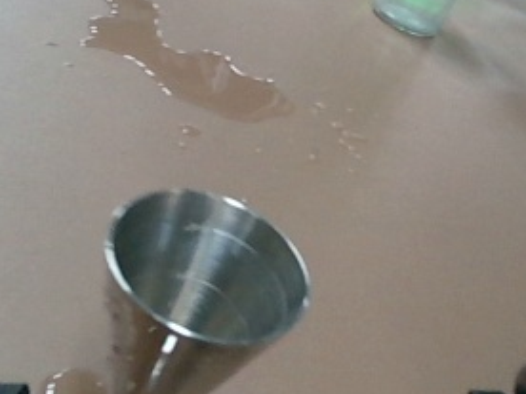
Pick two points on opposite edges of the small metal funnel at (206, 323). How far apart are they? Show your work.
True span ≈ 4.0 cm
Edge pixels: (114, 324), (295, 323)
Span in pixels = √((295 - 114)² + (324 - 323)²) = 181 px
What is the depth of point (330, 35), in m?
0.64
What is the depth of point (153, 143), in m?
0.41
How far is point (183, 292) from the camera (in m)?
0.18
